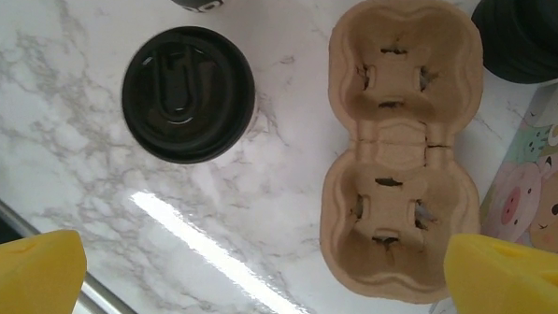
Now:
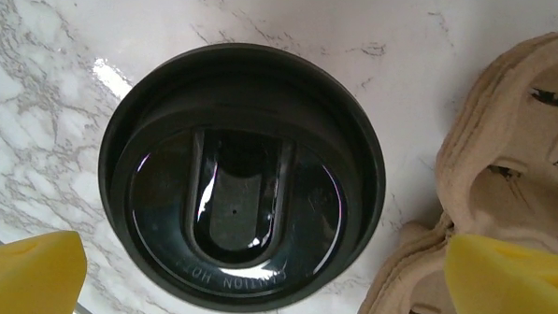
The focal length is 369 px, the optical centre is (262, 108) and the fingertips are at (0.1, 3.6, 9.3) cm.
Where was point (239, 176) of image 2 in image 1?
[173, 70]
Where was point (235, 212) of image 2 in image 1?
[175, 87]
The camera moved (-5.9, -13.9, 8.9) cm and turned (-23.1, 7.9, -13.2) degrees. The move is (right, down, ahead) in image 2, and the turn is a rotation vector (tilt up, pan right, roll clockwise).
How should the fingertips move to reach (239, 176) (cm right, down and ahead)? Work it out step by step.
Same point in image 1: (173, 70)
Lens distortion: small
Corrected for the turn = (173, 70) rotated by (23.1, -7.9, 13.2) degrees = (131, -133)
Parallax in y = -133 - 176 = -309 px
Pixels from centre = -133 - 108 = -241 px
Depth = (focal length * move down - pixels from centre * move ahead) / parallax = (369 * (-13.9) - (-241) * 8.9) / (-309) = (-5129.1 - (-2144.9)) / (-309) = -2984.2 / (-309) = 9.7 cm
Right of the camera = (x - centre x) * depth / focal length = (239 - 262) * 9.7 / 369 = -0.6 cm
Down from the camera = (y - centre y) * depth / focal length = (176 - 108) * 9.7 / 369 = 1.8 cm
Offset = (right, down, depth) - fingertips = (-0.6, 1.8, 9.7) - (0.1, 3.6, 9.3) = (-0.7, -1.8, 0.4) cm
Between the fingers? maybe
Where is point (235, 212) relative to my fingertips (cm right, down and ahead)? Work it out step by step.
Same point in image 1: (175, 87)
Lens distortion: small
Corrected for the turn = (175, 87) rotated by (23.1, -7.9, 13.2) degrees = (131, -110)
Parallax in y = -110 - 212 = -322 px
Pixels from centre = -110 - 108 = -218 px
Depth = (focal length * move down - pixels from centre * move ahead) / parallax = (369 * (-13.9) - (-218) * 8.9) / (-322) = (-5129.1 - (-1940.2)) / (-322) = -3188.9 / (-322) = 9.9 cm
Right of the camera = (x - centre x) * depth / focal length = (235 - 262) * 9.9 / 369 = -0.7 cm
Down from the camera = (y - centre y) * depth / focal length = (212 - 108) * 9.9 / 369 = 2.8 cm
Offset = (right, down, depth) - fingertips = (-0.7, 2.8, 9.9) - (0.1, 3.6, 9.3) = (-0.8, -0.8, 0.6) cm
Between the fingers? maybe
